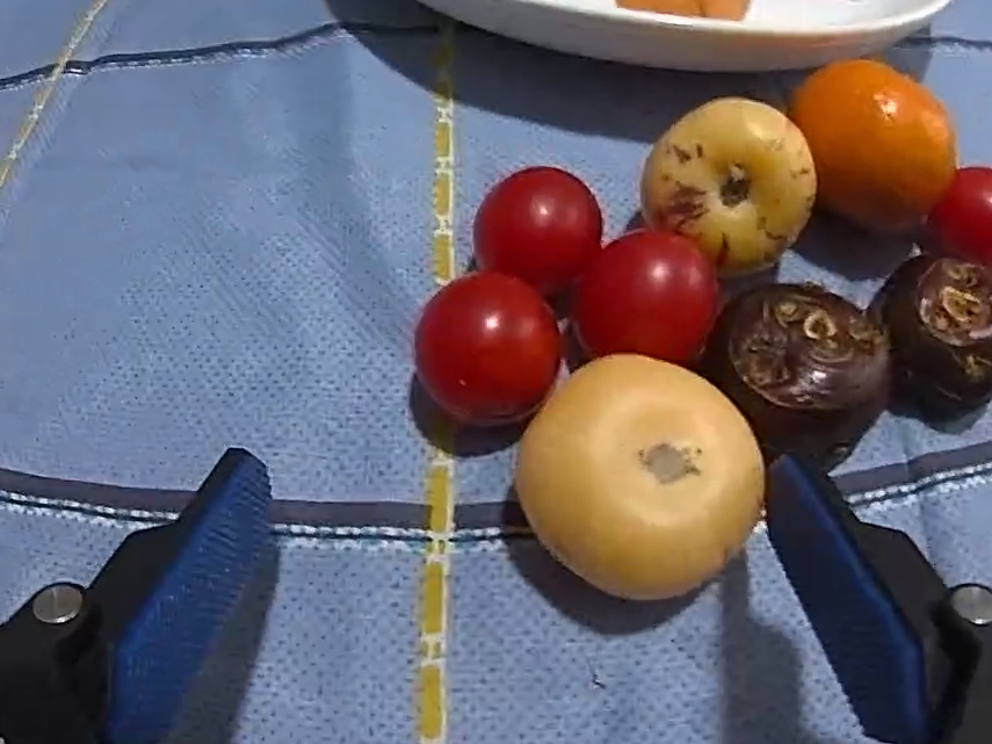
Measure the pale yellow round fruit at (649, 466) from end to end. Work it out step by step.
Actual size ≈ 3.9 cm
Opposite edges: (572, 570), (711, 385)
Size in pixels = sqrt((711 - 572)^2 + (570 - 385)^2) = 231 px
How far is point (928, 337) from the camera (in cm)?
13.8
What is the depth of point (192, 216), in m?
0.185
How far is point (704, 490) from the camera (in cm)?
10.8
